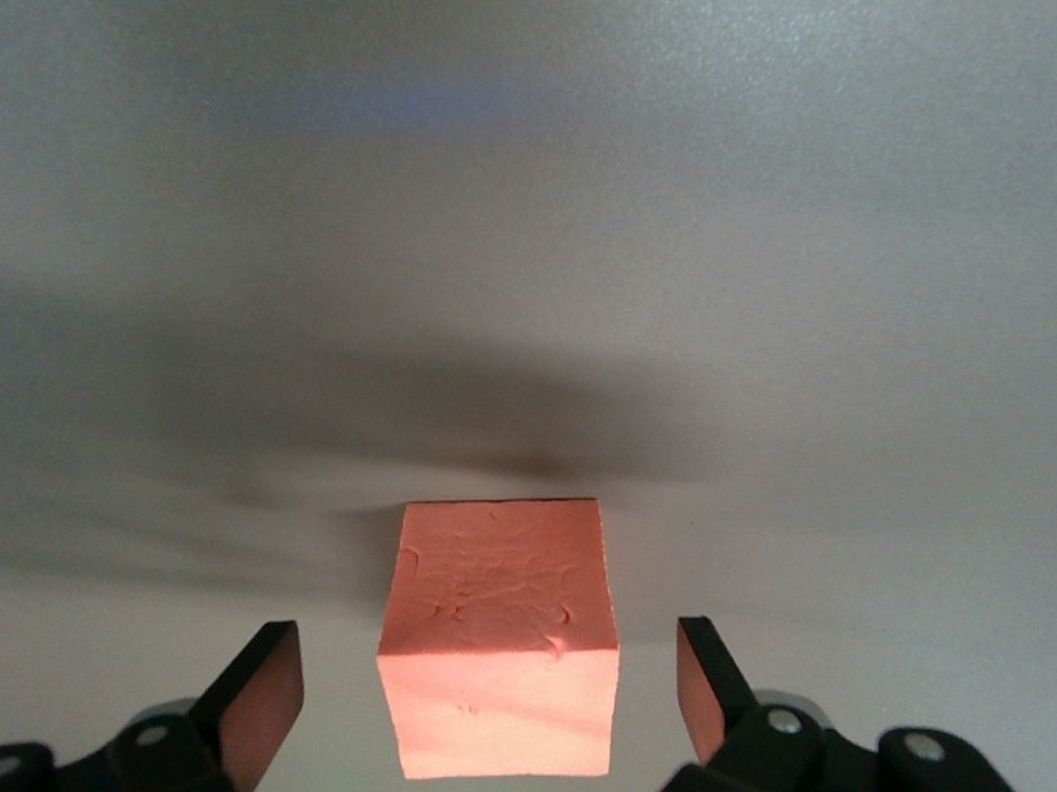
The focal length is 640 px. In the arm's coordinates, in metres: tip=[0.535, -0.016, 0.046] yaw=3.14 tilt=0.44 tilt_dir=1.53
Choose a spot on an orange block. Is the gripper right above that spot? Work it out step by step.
Orange block: pixel (504, 662)
Going straight down, the gripper lands at: (492, 611)
Gap right in the picture ~ 0.004 m
Gap up in the picture ~ -0.007 m
Picture right, in the arm's axes = (cos(yaw), sin(yaw)) = (cos(3.14), sin(3.14)) = (-1.000, 0.002)
Picture up, in the arm's axes = (-sin(yaw), cos(yaw)) = (-0.002, -1.000)
Move = gap right * picture right + gap up * picture up = 0.004 * (-1.000, 0.002) + (-0.007) * (-0.002, -1.000) = (-0.004, 0.007) m
New position = tip + move = (0.535, -0.016) + (-0.004, 0.007) = (0.531, -0.009) m
Length of the move = sqrt((-0.004)**2 + 0.007**2) = 0.008 m
Lined up (within 0.02 m)? 0.008 < 0.02, so yes
